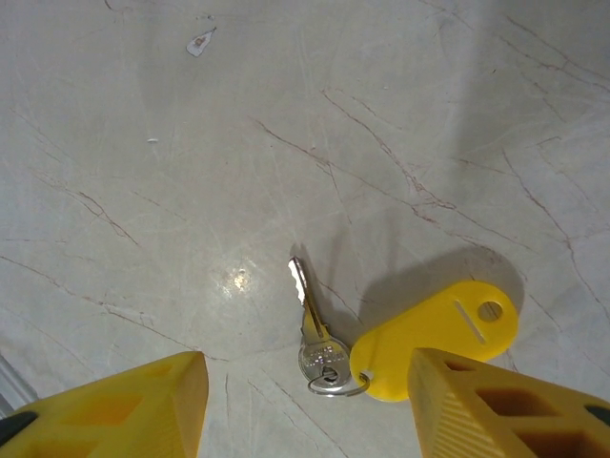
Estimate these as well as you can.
Q1. Tell me how far into the scene the small silver key at pixel x=322, y=353 sits, measured from the camera. In mm, please. Return JSON.
A1. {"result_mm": 117}

Q2. Which horizontal and vertical shift centers the end effector on the oval yellow fob at pixel x=471, y=320? In mm, please. Return JSON. Positive means left and down.
A2. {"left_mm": -44, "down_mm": -7}

Q3. Can you tell how far the oval yellow fob at pixel x=471, y=320 is from the camera? In mm, please. Return JSON.
A3. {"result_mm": 99}

